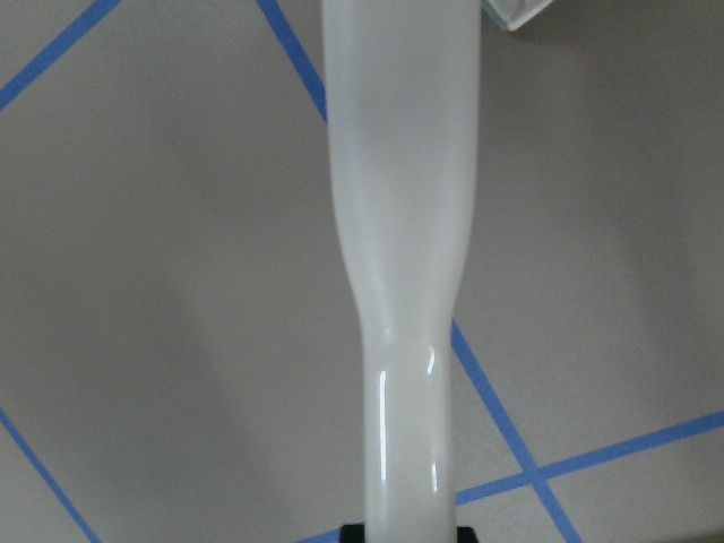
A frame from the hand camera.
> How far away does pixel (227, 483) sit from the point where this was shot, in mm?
416 millimeters
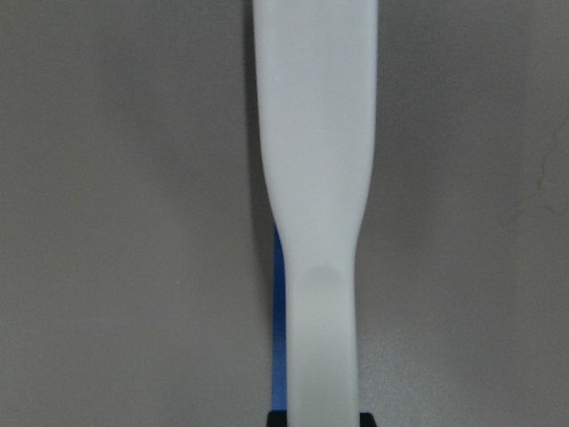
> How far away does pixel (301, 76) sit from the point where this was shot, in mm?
127 millimeters
